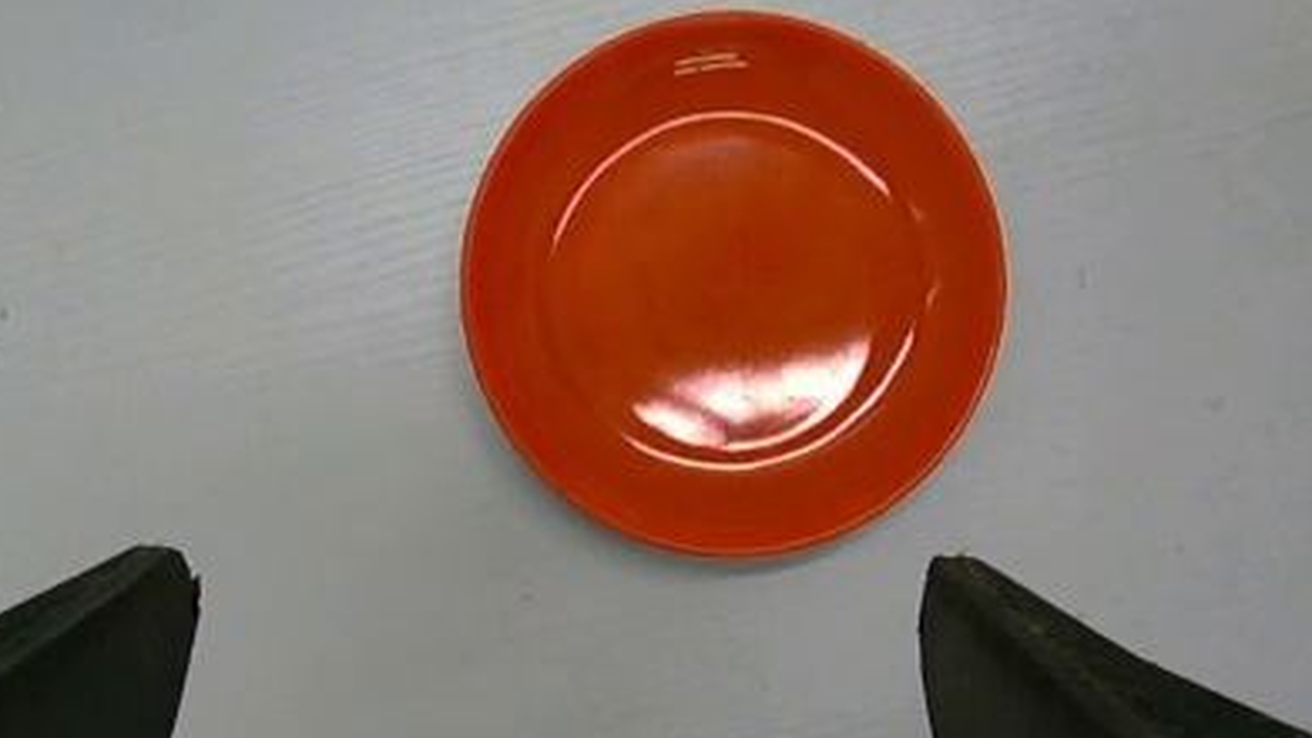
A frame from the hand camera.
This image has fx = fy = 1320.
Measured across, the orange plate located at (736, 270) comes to 150 mm.
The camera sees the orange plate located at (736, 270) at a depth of 378 mm.
